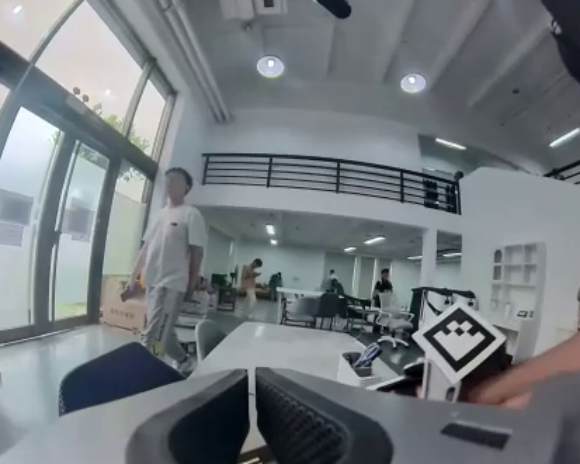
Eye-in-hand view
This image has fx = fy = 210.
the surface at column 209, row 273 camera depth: 5646 mm.
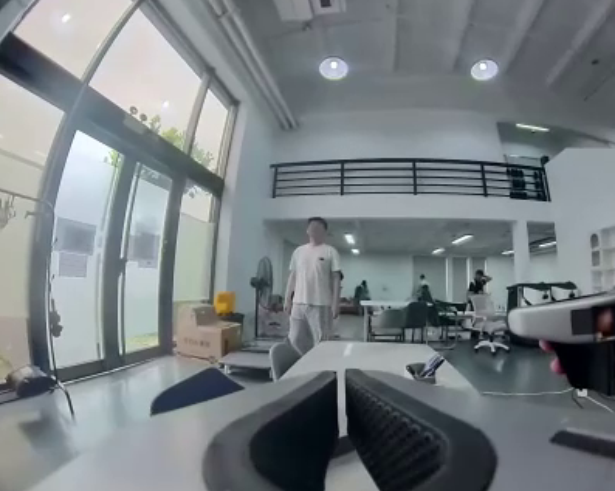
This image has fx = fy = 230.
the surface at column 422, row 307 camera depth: 3089 mm.
